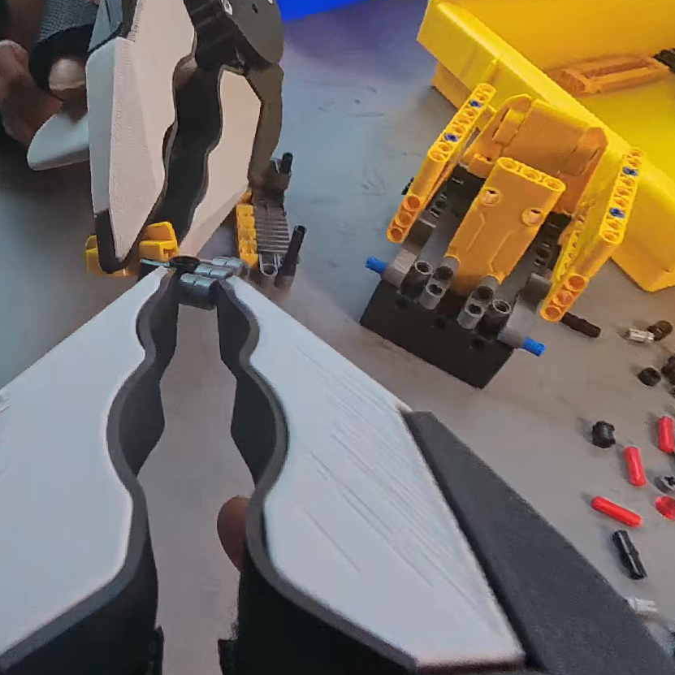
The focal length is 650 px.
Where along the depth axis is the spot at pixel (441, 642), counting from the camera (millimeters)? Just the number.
68
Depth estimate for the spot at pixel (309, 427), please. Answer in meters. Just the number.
0.093
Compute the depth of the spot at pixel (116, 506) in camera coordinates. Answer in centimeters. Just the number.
7.5
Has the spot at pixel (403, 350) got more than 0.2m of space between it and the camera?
Yes
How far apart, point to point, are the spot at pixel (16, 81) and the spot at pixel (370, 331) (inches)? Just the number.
6.8
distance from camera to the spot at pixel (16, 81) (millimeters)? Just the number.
229
